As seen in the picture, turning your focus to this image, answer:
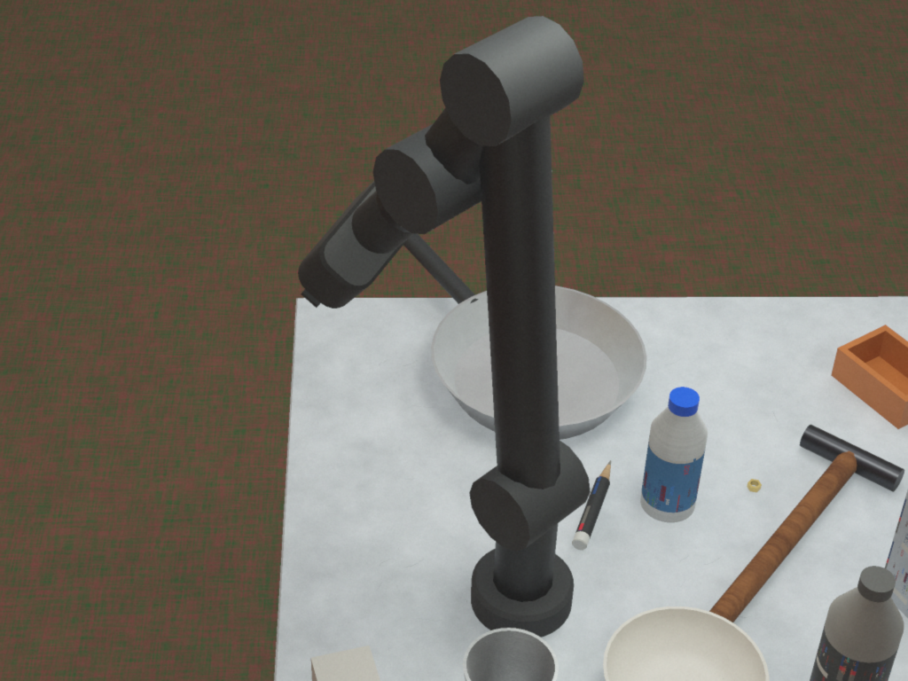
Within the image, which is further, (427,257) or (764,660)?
(427,257)

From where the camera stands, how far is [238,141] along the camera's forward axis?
10.965 ft

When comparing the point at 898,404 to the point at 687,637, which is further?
the point at 898,404

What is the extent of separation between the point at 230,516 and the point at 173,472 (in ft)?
0.452

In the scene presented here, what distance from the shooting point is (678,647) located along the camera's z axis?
1572 millimetres

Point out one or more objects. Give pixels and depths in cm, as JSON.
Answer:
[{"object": "hammer", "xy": [806, 512], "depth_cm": 168.9}, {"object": "bottle", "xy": [674, 458], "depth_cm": 164.8}]

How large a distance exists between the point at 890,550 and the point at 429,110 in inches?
79.42

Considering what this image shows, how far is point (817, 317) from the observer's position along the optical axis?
1.967 metres

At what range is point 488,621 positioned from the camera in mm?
1584

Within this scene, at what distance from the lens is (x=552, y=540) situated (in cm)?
153.9

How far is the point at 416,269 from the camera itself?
9.981 ft

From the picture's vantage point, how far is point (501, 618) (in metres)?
1.569

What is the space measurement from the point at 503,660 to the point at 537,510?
14.2cm

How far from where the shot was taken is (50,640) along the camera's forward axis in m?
2.370

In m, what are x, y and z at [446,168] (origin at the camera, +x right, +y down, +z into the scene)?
(-0.006, -0.137, 1.319)

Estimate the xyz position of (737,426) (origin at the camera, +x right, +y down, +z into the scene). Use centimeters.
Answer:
(31.2, 9.4, 182.1)

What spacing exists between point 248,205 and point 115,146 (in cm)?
34.1
